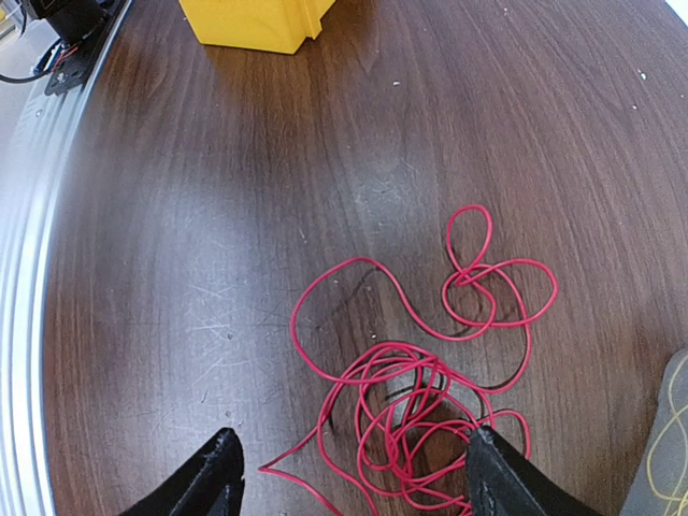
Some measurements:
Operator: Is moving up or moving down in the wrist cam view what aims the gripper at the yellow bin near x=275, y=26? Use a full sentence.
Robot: Pointing the TCP at the yellow bin means moving it in the image up.
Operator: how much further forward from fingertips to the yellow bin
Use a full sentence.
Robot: Along where the gripper points, the separation between its tips and the yellow bin is 8.4 inches.
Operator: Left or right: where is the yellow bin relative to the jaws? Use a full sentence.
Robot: The side of the gripper that the yellow bin is on is the left.
